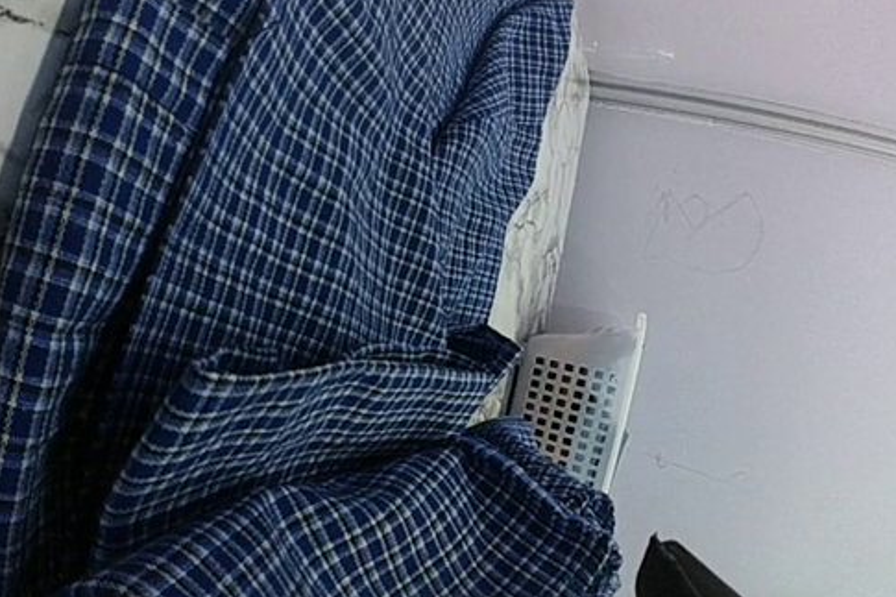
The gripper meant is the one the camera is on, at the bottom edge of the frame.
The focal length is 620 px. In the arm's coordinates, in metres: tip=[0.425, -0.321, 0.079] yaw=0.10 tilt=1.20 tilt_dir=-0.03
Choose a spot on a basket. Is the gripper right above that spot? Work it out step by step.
Basket: at (581, 392)
Spot straight below the gripper: (264, 524)
Error right in the image ≈ 0.350 m
Error up in the image ≈ -0.271 m (as if seen from straight overhead; perspective puts the point's pixel above the landing spot)
Image right, in the arm's axes = (cos(yaw), sin(yaw)) = (cos(0.10), sin(0.10)) = (0.995, 0.100)
Image up, in the arm's axes = (-sin(yaw), cos(yaw)) = (-0.100, 0.995)
Move = error right × image right + error up × image up = 0.350 × (0.995, 0.100) + (-0.271) × (-0.100, 0.995) = (0.375, -0.235) m
New position = tip + move = (0.425, -0.321) + (0.375, -0.235) = (0.800, -0.556) m
Length of the move = √(0.375² + (-0.235)²) = 0.443 m
Lined up (within 0.02 m)? 0.443 ≥ 0.02, so no
